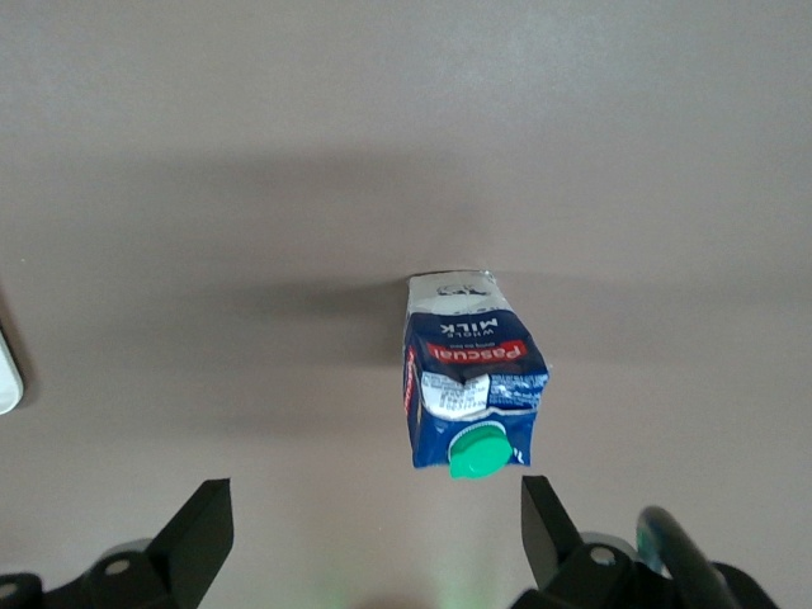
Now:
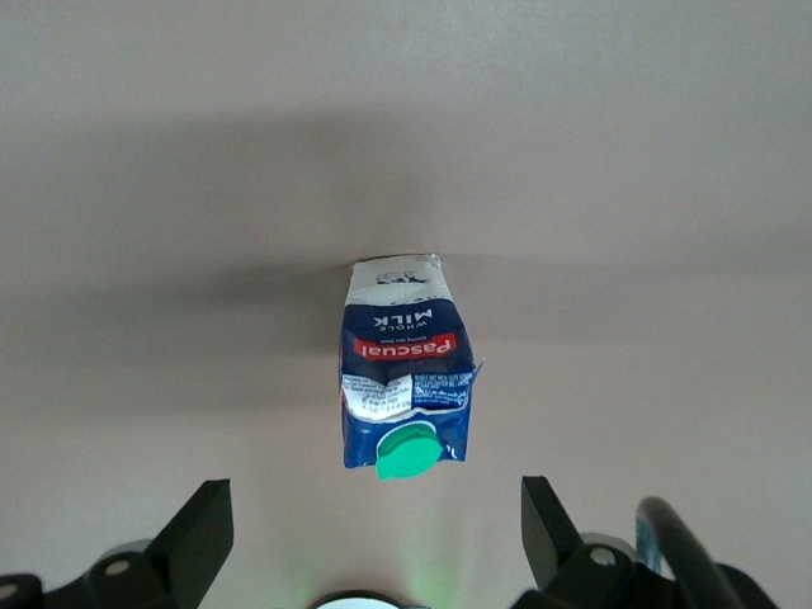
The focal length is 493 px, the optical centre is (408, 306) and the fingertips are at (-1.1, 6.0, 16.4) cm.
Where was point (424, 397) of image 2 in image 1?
[499, 398]
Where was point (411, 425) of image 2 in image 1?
[484, 426]
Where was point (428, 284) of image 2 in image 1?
[489, 297]
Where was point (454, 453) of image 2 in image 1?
[521, 457]
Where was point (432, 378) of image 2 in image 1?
[508, 378]
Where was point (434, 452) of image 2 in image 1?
[504, 454]
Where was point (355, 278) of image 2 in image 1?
[414, 290]
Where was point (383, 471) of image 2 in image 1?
[456, 469]
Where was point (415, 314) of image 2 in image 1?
[480, 322]
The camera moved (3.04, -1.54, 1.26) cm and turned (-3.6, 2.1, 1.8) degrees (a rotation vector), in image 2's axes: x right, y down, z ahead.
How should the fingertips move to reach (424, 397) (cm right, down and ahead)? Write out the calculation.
Match in image 1: (499, 398)
Lens distortion: small
Corrected for the turn = (499, 398) rotated by (3.6, -2.1, -1.8) degrees = (482, 363)
Disparity in x = 482 − 424 = 58 px
Pixels from centre = 482 − 408 = 74 px
Depth = (focal length × move right − pixels from centre × move ahead) / disparity = (493 × 3.04 − 74 × 1.26) / 58 = (1498.72 − 93.24) / 58 = 1405.48 / 58 = 24.2 cm
Right of the camera = (x − centre x) × depth / focal length = (424 − 408) × 24.2 / 493 = 0.8 cm
Down from the camera = (y − centre y) × depth / focal length = (397 − 306) × 24.2 / 493 = 4.5 cm
From the fingertips = (right, down, depth) − fingertips = (0.8, 4.5, 24.2) − (-1.1, 6.0, 16.4) = (1.9, -1.5, 7.8) cm
Between the fingers? no
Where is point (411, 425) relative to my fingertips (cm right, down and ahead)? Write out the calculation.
Match in image 1: (484, 426)
Lens distortion: small
Corrected for the turn = (484, 426) rotated by (3.6, -2.1, -1.8) degrees = (468, 391)
Disparity in x = 468 − 411 = 57 px
Pixels from centre = 468 − 408 = 60 px
Depth = (focal length × move right − pixels from centre × move ahead) / disparity = (493 × 3.04 − 60 × 1.26) / 57 = (1498.72 − 75.6) / 57 = 1423.12 / 57 = 25.0 cm
Right of the camera = (x − centre x) × depth / focal length = (411 − 408) × 25.0 / 493 = 0.2 cm
Down from the camera = (y − centre y) × depth / focal length = (425 − 306) × 25.0 / 493 = 6.0 cm
From the fingertips = (right, down, depth) − fingertips = (0.2, 6.0, 25.0) − (-1.1, 6.0, 16.4) = (1.3, 0.0, 8.6) cm
Between the fingers? no
